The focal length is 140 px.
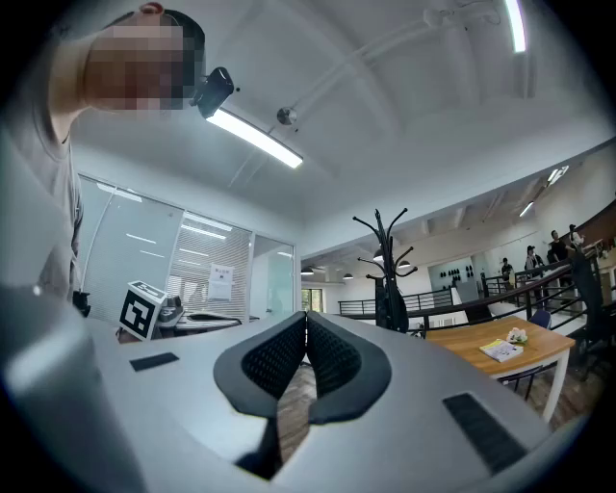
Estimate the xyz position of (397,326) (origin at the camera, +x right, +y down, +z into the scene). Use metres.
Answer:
(0.413, 0.394, 0.566)

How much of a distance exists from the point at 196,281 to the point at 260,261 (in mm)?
1057

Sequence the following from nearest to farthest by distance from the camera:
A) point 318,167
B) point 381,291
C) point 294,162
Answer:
point 381,291
point 294,162
point 318,167

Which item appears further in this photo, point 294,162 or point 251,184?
point 251,184

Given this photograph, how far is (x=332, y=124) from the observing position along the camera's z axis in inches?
74.89

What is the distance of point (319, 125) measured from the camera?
75.49 inches

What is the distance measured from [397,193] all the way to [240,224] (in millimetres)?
2486

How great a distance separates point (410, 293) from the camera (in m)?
5.653

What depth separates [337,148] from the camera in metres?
2.305

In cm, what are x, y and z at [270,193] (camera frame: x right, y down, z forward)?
(-77.5, -102.2, 282.7)

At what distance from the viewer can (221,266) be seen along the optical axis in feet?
6.123

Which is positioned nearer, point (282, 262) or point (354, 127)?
point (354, 127)

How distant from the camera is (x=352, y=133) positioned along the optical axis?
202.6 centimetres

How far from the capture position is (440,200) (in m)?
1.446

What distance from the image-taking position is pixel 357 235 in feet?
7.358

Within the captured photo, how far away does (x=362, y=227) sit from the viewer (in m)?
2.219

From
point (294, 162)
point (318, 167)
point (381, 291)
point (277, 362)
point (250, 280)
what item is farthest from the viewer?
point (318, 167)

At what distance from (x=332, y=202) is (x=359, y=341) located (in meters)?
2.876

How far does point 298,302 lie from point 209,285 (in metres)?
1.558

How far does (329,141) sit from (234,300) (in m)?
2.945

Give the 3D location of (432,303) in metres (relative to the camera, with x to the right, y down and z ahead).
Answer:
(5.400, 2.652, 4.945)

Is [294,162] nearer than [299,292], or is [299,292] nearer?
[294,162]

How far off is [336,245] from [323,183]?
1345mm
